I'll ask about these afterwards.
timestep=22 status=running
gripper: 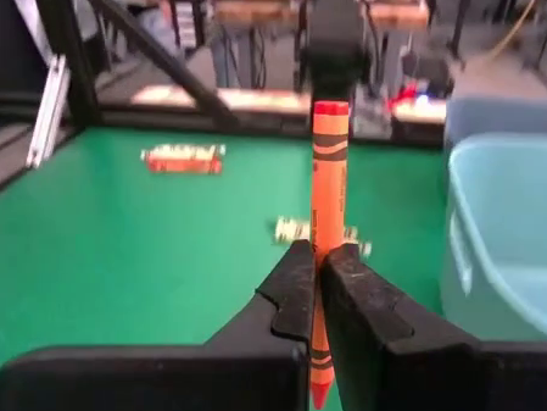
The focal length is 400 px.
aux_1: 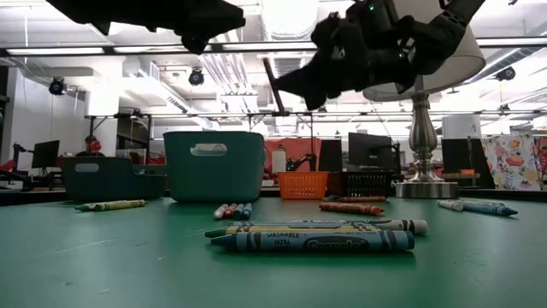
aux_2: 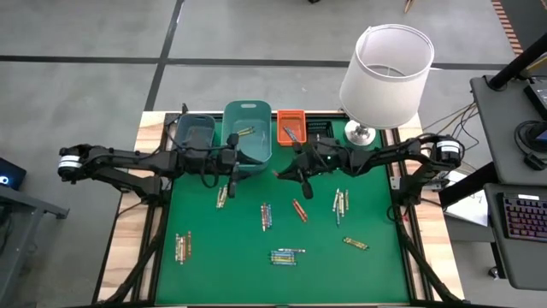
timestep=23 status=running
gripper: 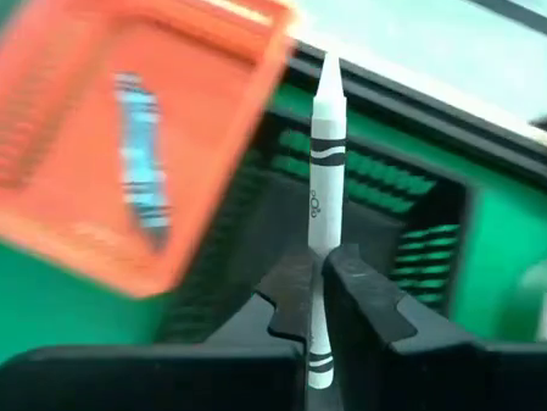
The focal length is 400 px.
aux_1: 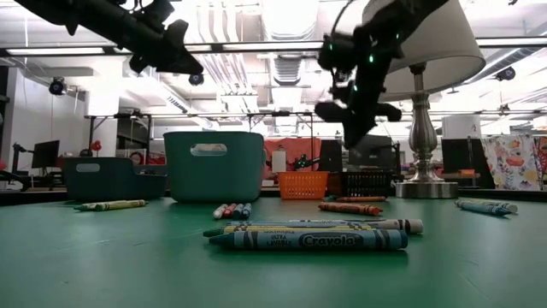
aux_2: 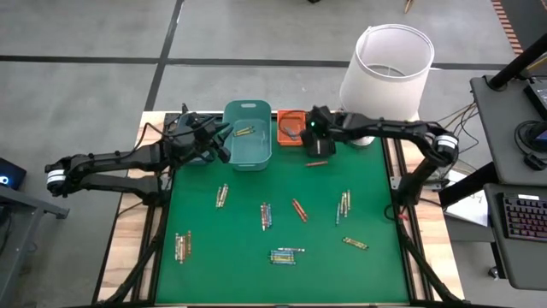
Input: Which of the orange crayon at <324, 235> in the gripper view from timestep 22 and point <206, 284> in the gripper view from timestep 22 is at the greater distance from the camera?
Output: point <206, 284> in the gripper view from timestep 22
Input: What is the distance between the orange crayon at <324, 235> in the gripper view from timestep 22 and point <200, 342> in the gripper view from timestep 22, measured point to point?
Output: 225 millimeters
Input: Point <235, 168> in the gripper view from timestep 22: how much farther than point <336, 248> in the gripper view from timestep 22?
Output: 403 millimeters
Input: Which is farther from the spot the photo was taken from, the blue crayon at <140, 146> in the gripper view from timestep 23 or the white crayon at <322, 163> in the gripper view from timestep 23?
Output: the blue crayon
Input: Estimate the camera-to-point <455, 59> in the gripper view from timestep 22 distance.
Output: 3570 millimeters
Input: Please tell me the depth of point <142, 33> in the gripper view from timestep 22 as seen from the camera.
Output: 514 millimeters
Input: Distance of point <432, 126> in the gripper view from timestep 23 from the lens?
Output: 224 millimeters
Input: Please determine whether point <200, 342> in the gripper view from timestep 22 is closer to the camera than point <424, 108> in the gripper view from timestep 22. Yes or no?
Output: yes
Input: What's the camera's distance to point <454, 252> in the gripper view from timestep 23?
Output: 178 millimeters
